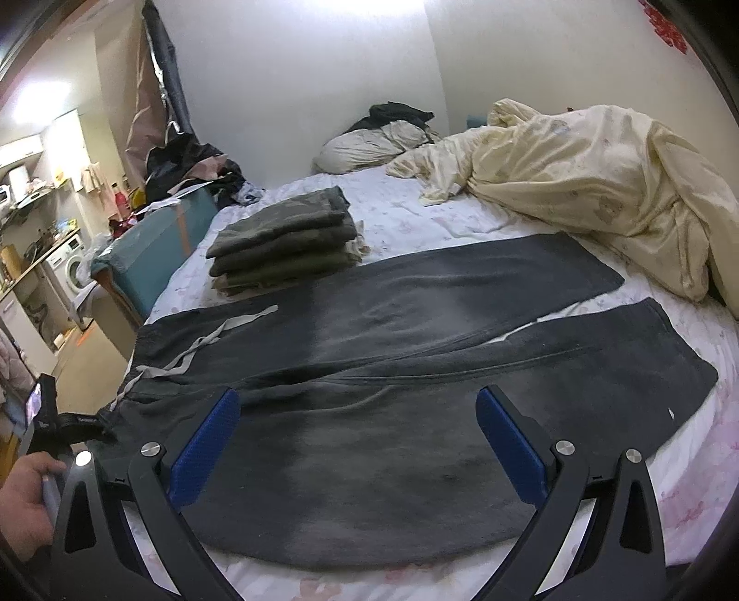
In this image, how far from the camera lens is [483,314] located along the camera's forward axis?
385 millimetres

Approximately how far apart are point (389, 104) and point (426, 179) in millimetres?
697

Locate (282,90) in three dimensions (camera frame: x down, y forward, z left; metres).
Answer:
(-1.211, 1.195, 0.432)

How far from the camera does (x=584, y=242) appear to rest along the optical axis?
1.530 feet

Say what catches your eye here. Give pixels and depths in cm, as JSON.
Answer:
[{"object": "crumpled cream duvet", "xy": [578, 185], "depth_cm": 39.8}, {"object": "dark grey pants", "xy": [370, 393], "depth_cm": 31.5}, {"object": "bed", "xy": [416, 217], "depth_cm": 68.6}]

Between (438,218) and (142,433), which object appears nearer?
(142,433)

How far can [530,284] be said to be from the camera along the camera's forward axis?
16.23 inches

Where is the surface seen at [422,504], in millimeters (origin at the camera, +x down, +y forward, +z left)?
(180, 212, -57)

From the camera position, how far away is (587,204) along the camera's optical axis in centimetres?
40.6

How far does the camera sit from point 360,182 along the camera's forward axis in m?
1.138

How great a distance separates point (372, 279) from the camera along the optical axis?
52.4 cm

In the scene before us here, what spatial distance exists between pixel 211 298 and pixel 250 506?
46.9 cm

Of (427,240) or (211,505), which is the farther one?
(427,240)

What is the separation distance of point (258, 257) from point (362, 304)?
0.727ft

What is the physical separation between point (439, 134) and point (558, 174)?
133.0 cm

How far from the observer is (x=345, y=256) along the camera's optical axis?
545 millimetres

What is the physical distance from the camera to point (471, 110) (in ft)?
3.925

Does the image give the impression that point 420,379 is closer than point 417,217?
Yes
